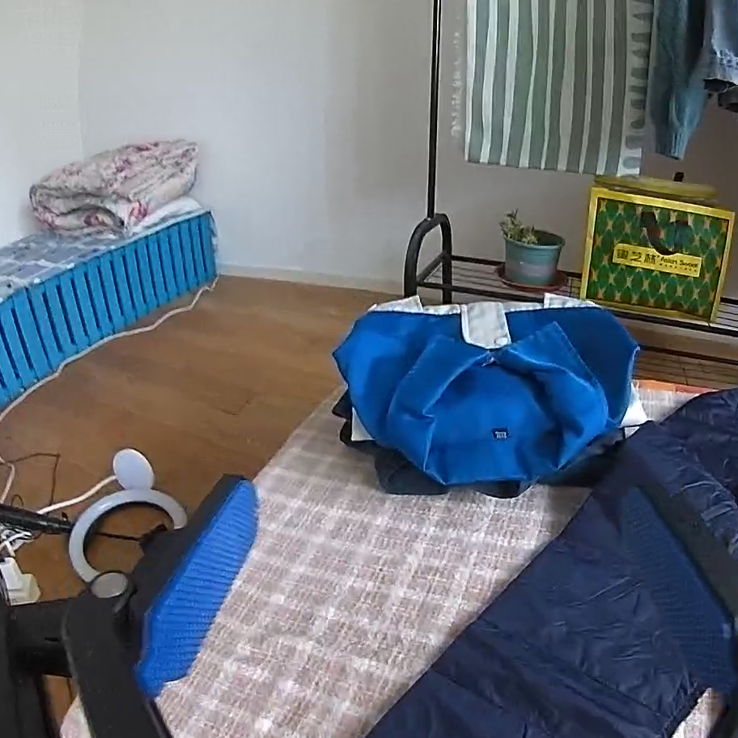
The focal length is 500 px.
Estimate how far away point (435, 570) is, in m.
0.415
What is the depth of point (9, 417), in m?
1.063
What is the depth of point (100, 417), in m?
1.106
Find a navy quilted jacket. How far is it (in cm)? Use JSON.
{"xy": [565, 689], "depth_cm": 29.7}
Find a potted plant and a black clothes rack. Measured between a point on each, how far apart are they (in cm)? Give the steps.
Potted plant: at (534, 251), depth ≈ 116.5 cm
Black clothes rack: at (457, 276), depth ≈ 139.6 cm
Difference across the image ≈ 17.6 cm
Depth difference = 139.6 − 116.5 = 23.1 cm
Distance = √(difference across the image² + depth difference²) = √(17.6² + 23.1²) = 29.0 cm
